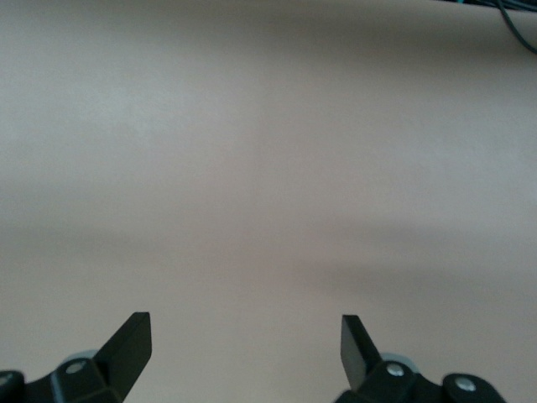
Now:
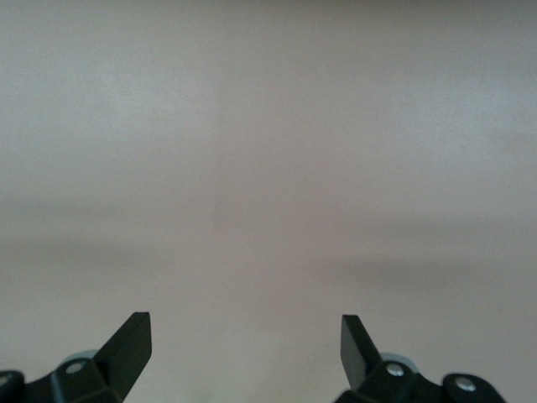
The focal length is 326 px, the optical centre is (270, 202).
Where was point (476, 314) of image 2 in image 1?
[505, 389]
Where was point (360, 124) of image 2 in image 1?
[397, 189]
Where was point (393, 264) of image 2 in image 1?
[422, 332]
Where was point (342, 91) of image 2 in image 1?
[381, 156]
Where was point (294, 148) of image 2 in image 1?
[328, 208]
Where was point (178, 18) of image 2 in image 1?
[220, 71]
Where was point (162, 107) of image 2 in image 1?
[196, 159]
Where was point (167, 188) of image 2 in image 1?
[194, 240]
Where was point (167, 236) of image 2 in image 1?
[190, 289]
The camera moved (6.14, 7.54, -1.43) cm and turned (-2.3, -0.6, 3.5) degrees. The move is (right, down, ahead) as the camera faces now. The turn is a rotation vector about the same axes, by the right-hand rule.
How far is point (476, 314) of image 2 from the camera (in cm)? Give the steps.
Match in image 1: (505, 389)
Lens distortion: small
Without the rotation = (505, 389) rotated by (2.3, 0.6, -3.5) degrees = (516, 359)
Parallax in y = 359 − 314 = 45 px
Pixels from centre = 359 − 202 = 157 px
Depth = (focal length × move down − pixels from centre × move ahead) ÷ parallax = (326 × 7.54 − 157 × (-1.43)) ÷ 45 = (2458.04 − (-224.51)) ÷ 45 = 2682.55 ÷ 45 = 59.6 cm
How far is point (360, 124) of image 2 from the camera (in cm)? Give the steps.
Match in image 1: (397, 189)
Lens distortion: small
Without the rotation = (397, 189) rotated by (2.3, 0.6, -3.5) degrees = (400, 168)
Parallax in y = 168 − 124 = 44 px
Pixels from centre = 168 − 202 = -34 px
Depth = (focal length × move down − pixels from centre × move ahead) ÷ parallax = (326 × 7.54 − (-34) × (-1.43)) ÷ 44 = (2458.04 − 48.62) ÷ 44 = 2409.42 ÷ 44 = 54.8 cm
